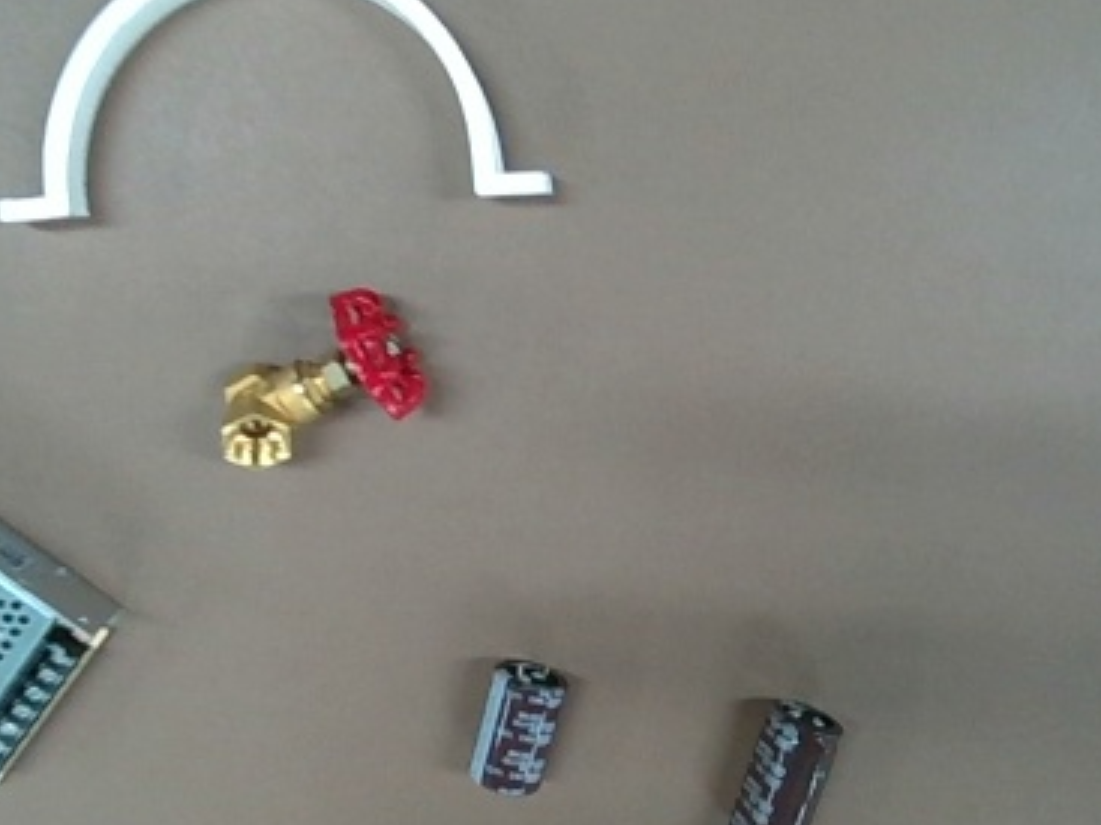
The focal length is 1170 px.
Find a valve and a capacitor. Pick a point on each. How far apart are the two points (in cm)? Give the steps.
Valve: pixel (274, 397), depth: about 42.5 cm
Capacitor: pixel (790, 769), depth: about 45.7 cm
Offset across the image: about 24.3 cm
Depth offset = 45.7 - 42.5 = 3.2 cm
Straight-line distance = sqrt(offset across the image^2 + depth offset^2) = sqrt(24.3^2 + 3.2^2) = 24.5 cm
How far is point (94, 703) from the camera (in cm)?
47.5
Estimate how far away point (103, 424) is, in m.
0.453
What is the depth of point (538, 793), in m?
0.486
